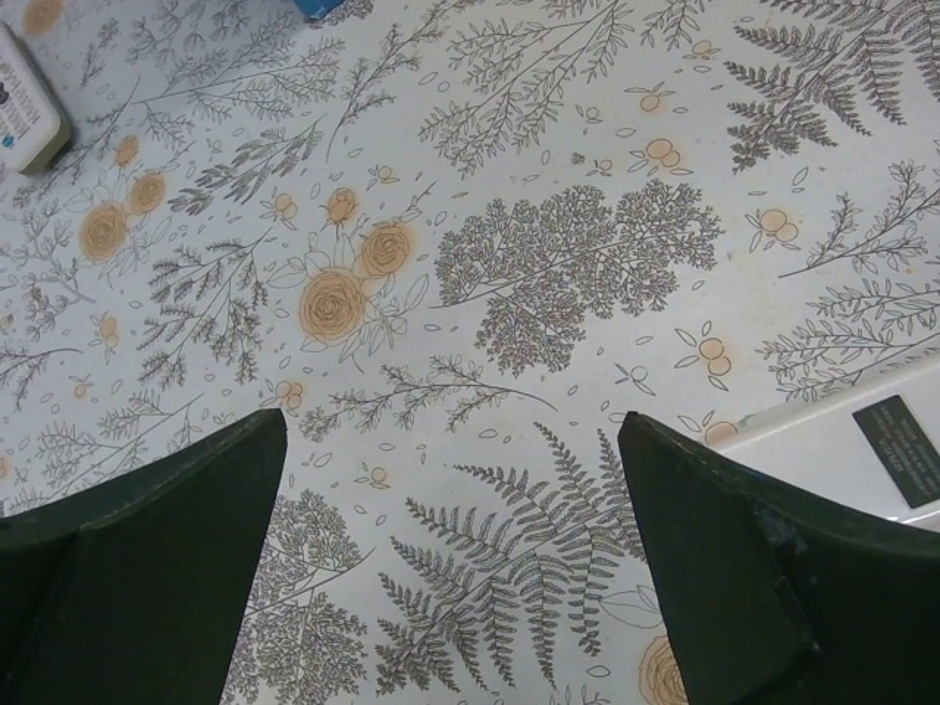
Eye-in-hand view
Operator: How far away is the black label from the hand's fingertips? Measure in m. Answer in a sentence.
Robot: The black label lies roughly 0.159 metres from the fingertips.
